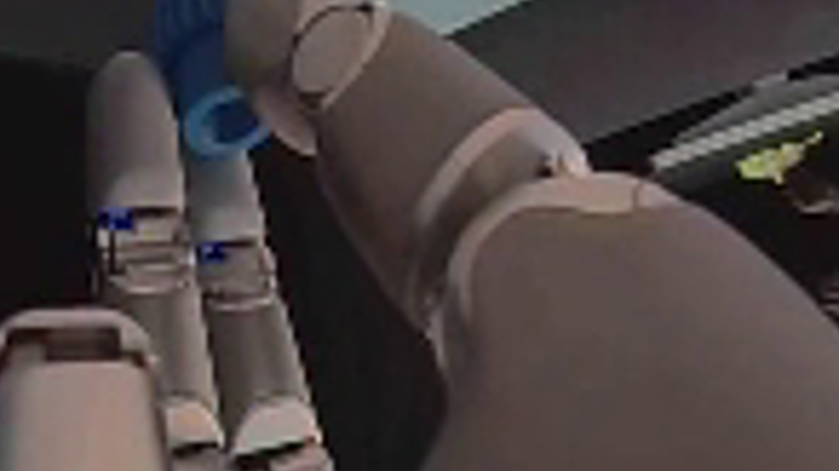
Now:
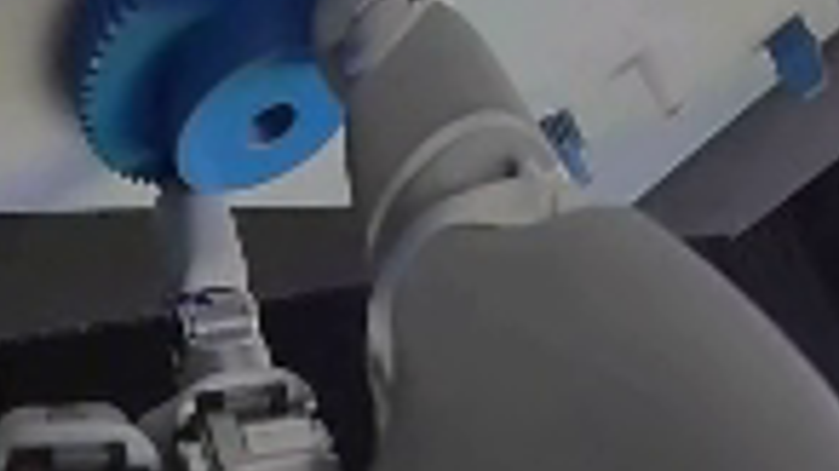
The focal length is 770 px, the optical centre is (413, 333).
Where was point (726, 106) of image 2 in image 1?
out of view
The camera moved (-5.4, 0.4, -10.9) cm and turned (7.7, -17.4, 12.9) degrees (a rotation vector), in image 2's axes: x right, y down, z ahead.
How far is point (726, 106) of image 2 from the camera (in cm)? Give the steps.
Match in image 1: out of view, so can't triangulate
Depth by eye ≈ 34.0 cm
